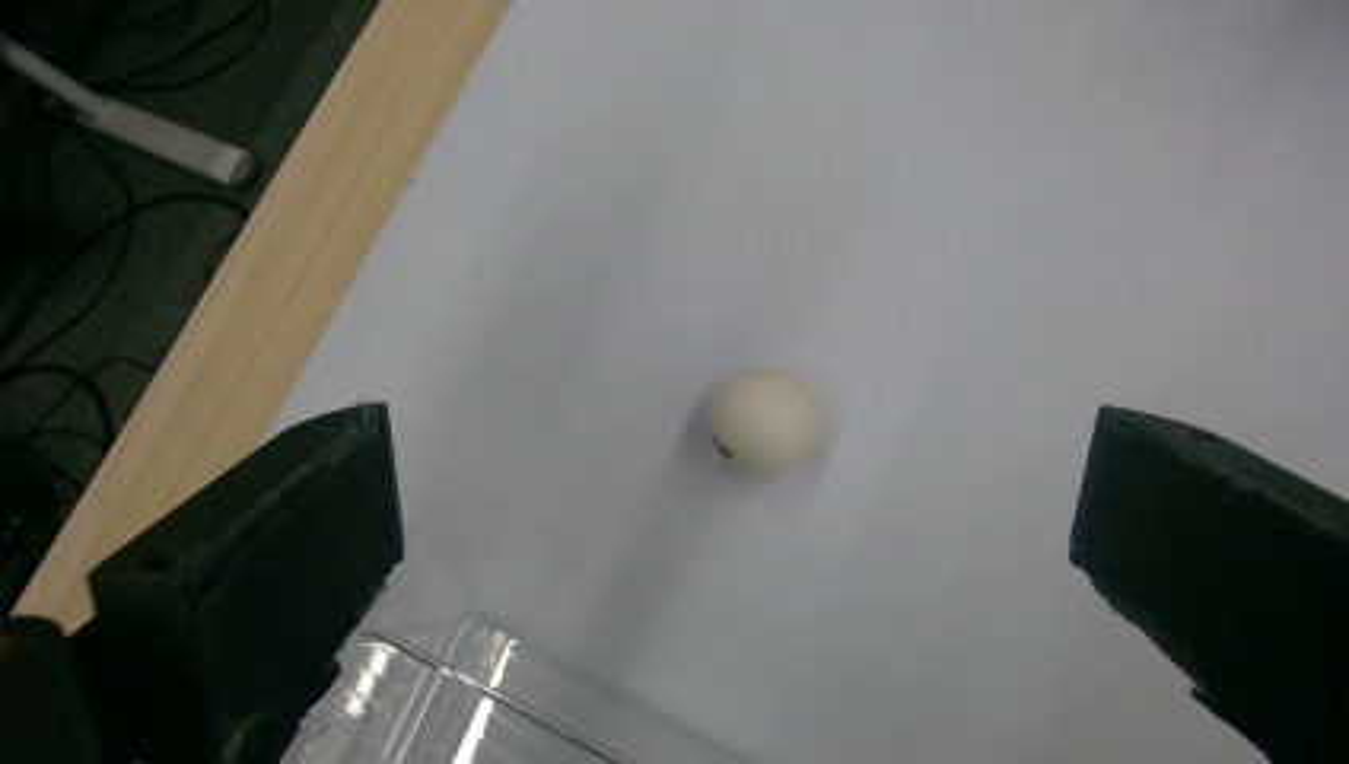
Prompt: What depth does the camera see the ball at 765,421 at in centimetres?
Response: 24.8

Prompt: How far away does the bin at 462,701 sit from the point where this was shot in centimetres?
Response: 27.9

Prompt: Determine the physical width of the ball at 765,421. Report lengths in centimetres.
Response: 4.0

